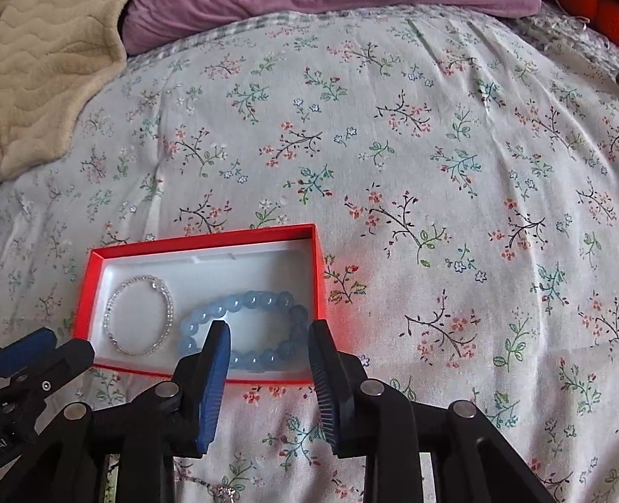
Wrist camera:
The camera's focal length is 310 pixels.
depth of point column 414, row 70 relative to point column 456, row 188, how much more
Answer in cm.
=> ~4.2 centimeters.
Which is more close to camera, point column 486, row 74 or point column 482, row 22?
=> Point column 486, row 74.
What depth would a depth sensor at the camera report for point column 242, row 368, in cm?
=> ~17.0 centimeters.
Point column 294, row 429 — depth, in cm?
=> ~18.1 centimeters.
